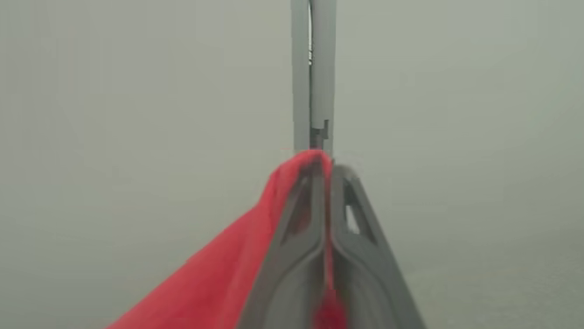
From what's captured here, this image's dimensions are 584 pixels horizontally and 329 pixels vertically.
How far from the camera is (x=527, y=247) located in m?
0.58

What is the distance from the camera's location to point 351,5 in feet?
2.18

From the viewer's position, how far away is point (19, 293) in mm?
622

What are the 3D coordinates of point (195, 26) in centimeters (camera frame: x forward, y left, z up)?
(59.6, 13.2, 18.9)

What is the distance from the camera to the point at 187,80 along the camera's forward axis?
2.021ft

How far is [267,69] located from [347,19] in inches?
6.06

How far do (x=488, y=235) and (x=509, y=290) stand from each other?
1.644 ft

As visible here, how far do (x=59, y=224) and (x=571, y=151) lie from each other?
103.8cm

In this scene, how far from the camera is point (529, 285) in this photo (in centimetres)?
48.7

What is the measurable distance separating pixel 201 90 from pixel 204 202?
17.4cm

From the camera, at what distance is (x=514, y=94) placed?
835mm

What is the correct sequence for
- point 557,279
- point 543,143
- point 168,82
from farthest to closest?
1. point 543,143
2. point 168,82
3. point 557,279

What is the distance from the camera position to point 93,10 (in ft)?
1.79

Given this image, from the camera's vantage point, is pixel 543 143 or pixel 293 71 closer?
pixel 293 71

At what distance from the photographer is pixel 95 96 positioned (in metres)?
0.58

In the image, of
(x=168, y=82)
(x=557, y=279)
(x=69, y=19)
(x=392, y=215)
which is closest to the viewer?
(x=557, y=279)

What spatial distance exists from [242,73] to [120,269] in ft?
1.12

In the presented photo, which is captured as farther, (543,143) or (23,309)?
(543,143)

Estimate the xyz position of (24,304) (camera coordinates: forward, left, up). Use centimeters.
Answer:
(62.9, 36.9, -19.3)

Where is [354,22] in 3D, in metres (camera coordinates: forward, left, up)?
(0.676, -0.100, 0.228)

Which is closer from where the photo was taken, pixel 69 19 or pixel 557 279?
pixel 557 279

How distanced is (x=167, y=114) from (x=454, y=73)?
1.669ft

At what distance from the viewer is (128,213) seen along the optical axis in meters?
0.64
